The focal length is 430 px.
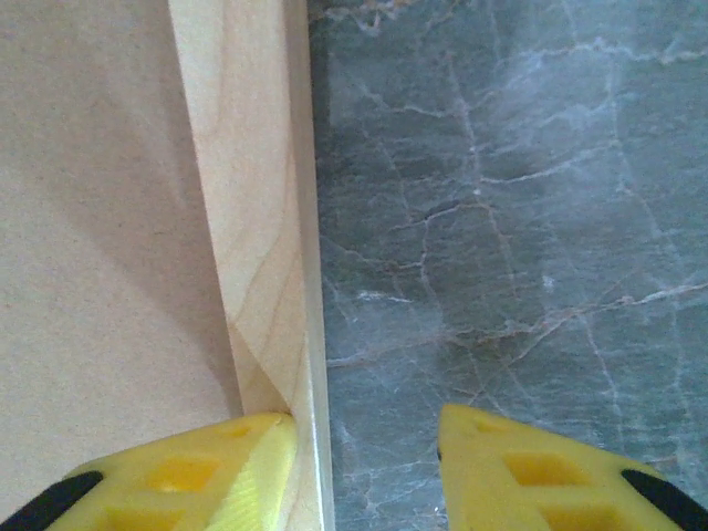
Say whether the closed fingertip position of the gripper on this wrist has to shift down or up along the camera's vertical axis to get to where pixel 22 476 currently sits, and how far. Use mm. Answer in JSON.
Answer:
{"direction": "down", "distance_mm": 27}

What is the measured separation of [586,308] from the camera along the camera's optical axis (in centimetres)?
8.6

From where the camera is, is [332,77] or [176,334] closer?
[332,77]

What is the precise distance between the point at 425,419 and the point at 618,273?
2.15 inches

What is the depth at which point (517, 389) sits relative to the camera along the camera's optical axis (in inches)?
3.84

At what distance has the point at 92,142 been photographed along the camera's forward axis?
0.076 m

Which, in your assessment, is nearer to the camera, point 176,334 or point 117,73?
point 117,73

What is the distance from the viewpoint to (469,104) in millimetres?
70

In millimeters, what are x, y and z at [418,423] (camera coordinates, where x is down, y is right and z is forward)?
(40, 15, 106)

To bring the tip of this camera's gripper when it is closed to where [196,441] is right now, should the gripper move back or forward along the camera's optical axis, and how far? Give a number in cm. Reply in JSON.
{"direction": "back", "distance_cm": 2.0}

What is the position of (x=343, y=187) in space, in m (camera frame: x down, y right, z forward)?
(-0.014, -0.003, 0.080)

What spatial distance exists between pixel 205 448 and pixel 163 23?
2.69 inches

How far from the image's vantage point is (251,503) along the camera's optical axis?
71mm

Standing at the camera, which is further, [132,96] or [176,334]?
[176,334]

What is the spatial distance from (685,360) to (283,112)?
9.3cm

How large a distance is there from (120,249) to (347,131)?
5.1 centimetres

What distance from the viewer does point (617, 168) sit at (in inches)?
2.85

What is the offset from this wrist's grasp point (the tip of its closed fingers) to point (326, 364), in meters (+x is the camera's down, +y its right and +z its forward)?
(-0.011, -0.008, 0.007)

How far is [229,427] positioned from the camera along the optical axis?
0.079m

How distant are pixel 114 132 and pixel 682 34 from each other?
91 millimetres

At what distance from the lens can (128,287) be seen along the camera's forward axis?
0.089m

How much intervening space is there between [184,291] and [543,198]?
72 mm

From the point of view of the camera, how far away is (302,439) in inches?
3.59

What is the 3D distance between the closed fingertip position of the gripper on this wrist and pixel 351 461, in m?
0.029

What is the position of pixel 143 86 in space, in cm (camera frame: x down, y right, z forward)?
(-2.9, -3.6, 7.1)
